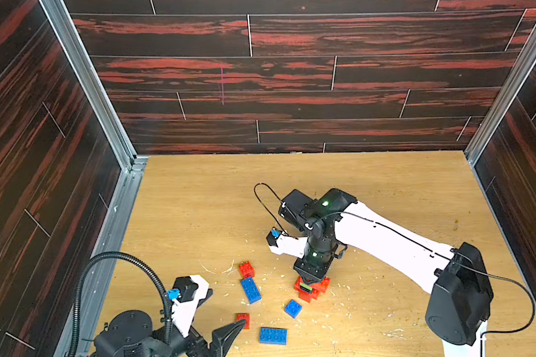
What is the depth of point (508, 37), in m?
0.93
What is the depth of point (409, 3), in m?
0.85
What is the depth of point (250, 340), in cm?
85.0
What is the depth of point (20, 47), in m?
0.77
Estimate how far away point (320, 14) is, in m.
0.86
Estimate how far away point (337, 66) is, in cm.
97.6
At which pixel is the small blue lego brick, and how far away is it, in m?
(293, 308), 0.884 m
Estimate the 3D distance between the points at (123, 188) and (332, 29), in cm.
82.9
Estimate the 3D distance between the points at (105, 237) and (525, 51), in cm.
128.4
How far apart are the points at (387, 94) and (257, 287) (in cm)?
66.1
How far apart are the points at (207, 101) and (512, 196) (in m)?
0.93
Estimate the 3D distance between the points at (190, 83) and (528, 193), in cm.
97.9
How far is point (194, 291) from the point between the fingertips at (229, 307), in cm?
12.4
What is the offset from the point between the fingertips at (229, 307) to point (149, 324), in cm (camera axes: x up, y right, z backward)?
2.8, -8.8, 16.1
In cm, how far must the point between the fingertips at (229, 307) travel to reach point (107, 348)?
23.6
